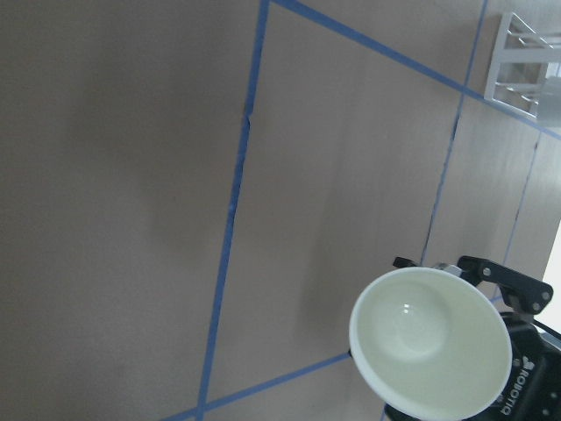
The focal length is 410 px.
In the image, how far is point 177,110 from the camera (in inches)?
12.26

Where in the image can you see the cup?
(429, 344)

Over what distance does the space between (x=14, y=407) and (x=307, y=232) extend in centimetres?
28.4

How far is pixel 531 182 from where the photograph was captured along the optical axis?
0.780 metres

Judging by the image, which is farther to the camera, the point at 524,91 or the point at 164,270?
the point at 524,91

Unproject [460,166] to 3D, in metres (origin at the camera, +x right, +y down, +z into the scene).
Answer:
(0.263, -0.068, 0.596)

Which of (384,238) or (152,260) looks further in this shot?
(384,238)

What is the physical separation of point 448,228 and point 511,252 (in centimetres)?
27.1

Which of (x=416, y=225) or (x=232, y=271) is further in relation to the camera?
(x=416, y=225)

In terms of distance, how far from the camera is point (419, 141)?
0.518m

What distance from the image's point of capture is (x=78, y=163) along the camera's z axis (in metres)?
0.276

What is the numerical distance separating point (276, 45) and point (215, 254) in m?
0.191

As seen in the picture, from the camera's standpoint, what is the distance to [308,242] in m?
0.434

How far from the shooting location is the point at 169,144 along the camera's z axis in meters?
0.313

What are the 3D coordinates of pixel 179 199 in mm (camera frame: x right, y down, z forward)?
(-82, -11, 329)

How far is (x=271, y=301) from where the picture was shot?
418 millimetres

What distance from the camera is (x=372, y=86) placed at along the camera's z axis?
44.1 centimetres

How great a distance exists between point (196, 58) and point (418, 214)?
37.0 cm
